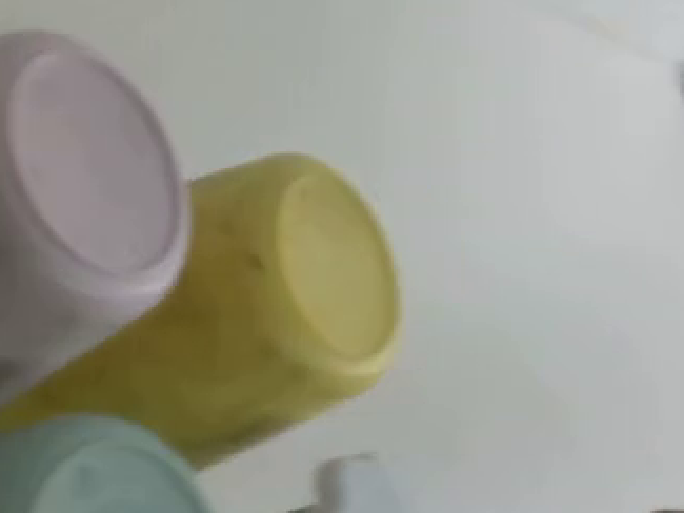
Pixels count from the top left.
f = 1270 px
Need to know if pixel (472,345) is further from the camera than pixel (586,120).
No.
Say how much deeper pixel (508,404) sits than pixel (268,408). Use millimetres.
Pixel (508,404) sits 414 mm further back.
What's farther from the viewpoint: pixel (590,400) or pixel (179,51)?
Pixel (590,400) is the more distant one.
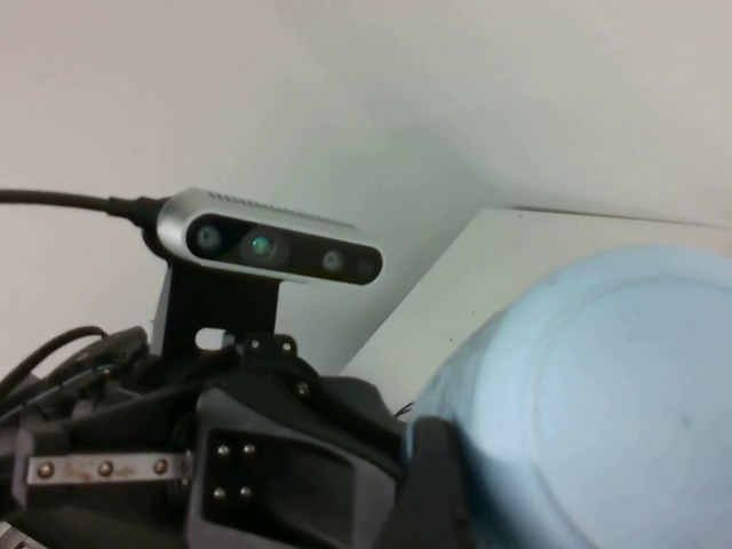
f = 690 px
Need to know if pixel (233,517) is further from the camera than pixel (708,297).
Yes.
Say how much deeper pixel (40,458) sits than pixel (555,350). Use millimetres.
Pixel (40,458) sits 65 mm further back.
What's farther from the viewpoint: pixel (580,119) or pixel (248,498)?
Pixel (580,119) is the more distant one.
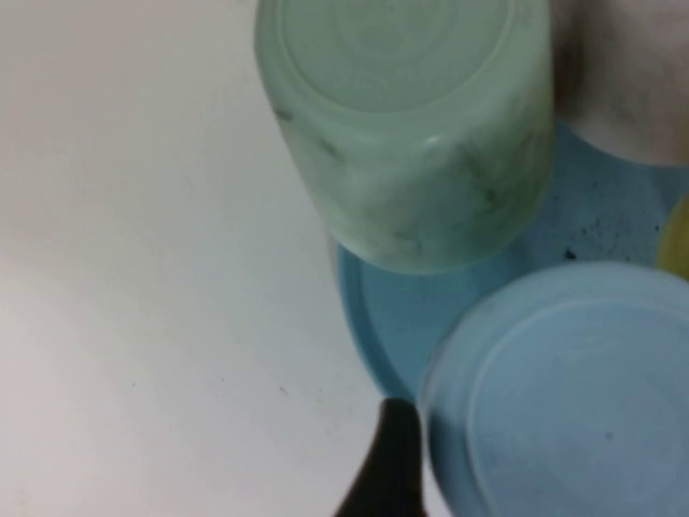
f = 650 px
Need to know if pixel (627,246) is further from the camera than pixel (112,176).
No.
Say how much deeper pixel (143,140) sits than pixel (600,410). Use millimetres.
Pixel (143,140) sits 203 mm further back.
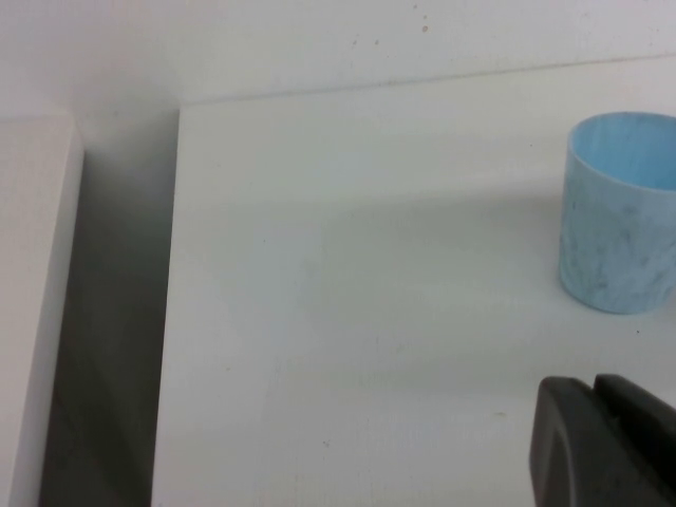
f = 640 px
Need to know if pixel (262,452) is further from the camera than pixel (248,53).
No.
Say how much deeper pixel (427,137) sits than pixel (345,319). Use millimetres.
Pixel (427,137) sits 156 mm further back.
